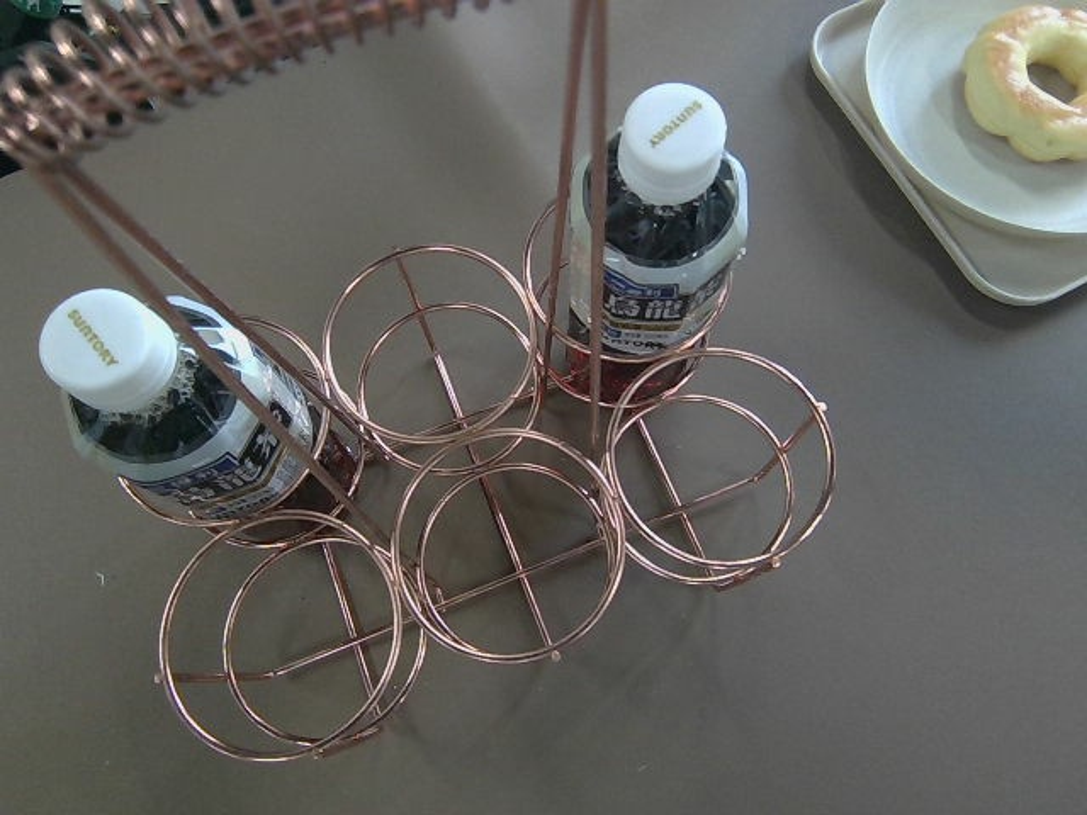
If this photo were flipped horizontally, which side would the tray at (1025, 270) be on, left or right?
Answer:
left
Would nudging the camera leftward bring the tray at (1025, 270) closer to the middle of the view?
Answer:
no
